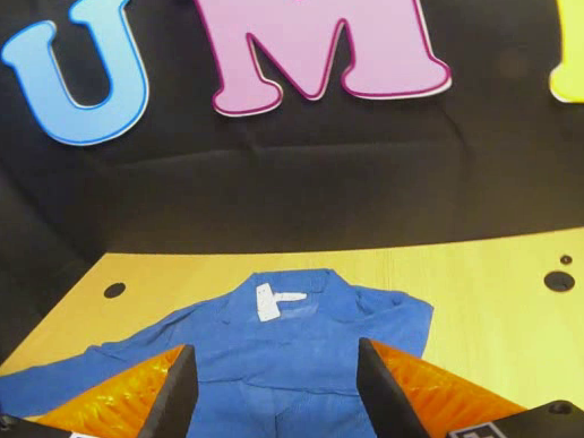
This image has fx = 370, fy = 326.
depth from camera for the blue button-up shirt @ [276, 422]
(Unit: centimetres)
Answer:
37.5 centimeters.
the depth at the yellow wooden table @ [537, 332] (centimetres)?
Answer:
41.6 centimeters.
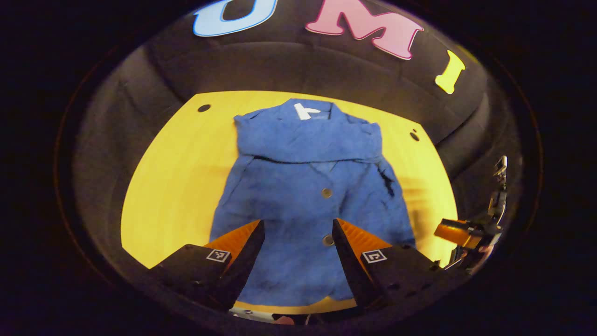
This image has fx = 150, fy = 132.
depth from camera for the shirt @ [310, 200]
(Unit: centimetres)
Answer:
27.5 centimeters.
the depth at the spot at [217, 113] (centimetres)?
Answer:
40.8 centimeters.
